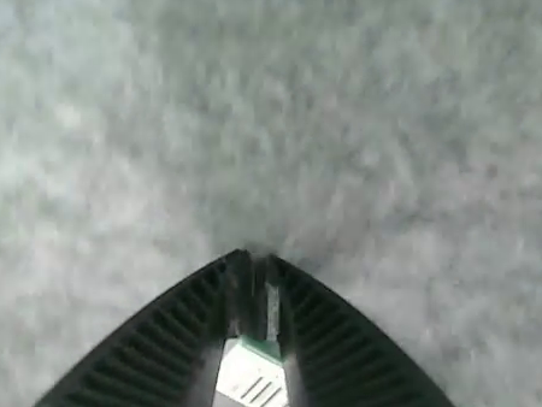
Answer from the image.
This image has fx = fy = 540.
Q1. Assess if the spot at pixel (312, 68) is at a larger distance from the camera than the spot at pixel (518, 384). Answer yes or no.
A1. No.

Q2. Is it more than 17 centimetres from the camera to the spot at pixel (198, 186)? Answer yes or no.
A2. No.

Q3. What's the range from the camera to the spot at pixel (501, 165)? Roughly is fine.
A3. 11 centimetres.

